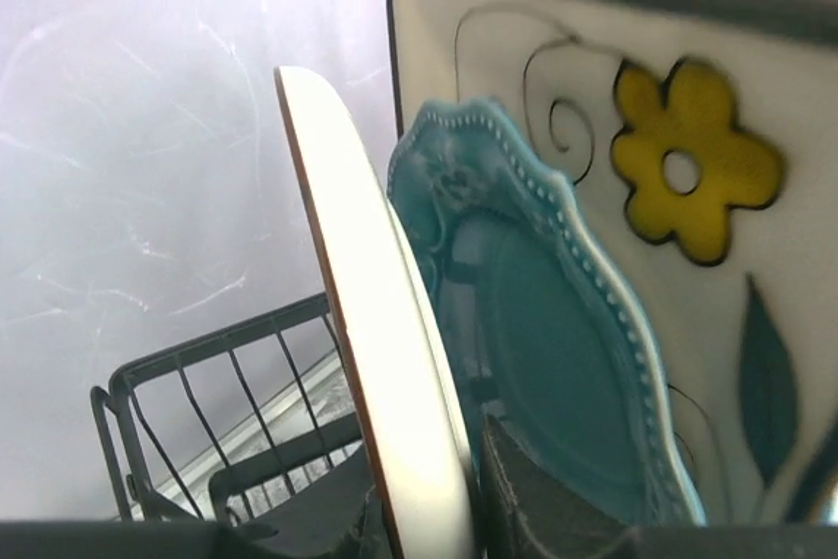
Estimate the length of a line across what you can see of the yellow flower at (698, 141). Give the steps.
Physical size: about 4.6 cm
Endpoints: (698, 62), (698, 264)
Apparent size = 264 - 62 = 202 px
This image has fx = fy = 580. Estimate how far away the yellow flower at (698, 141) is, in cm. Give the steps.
Distance from the camera = focal length * physical size / apparent size = 580 * 4.6 / 202 = 13.2 cm
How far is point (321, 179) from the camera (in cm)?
8.7
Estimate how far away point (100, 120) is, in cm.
26.8
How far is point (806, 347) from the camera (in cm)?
11.8
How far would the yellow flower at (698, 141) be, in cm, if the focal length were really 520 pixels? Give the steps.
Distance from the camera = focal length * physical size / apparent size = 520 * 4.6 / 202 = 11.8 cm
